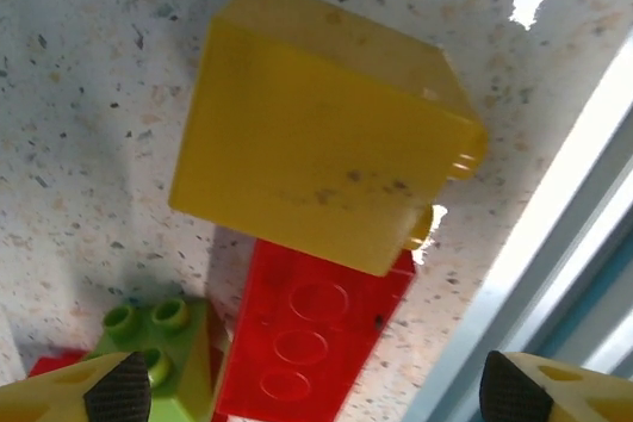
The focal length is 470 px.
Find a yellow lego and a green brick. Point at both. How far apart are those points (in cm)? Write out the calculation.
Yellow lego: pixel (331, 122), depth ≈ 6.4 cm
Green brick: pixel (169, 330), depth ≈ 12.4 cm
Offset across the image ≈ 6.0 cm
Depth offset = 12.4 − 6.4 = 6.0 cm
Straight-line distance = √(offset across the image² + depth offset²) = √(6.0² + 6.0²) = 8.5 cm
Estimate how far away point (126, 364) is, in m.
0.084
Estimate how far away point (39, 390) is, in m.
0.073
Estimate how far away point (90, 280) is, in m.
0.132
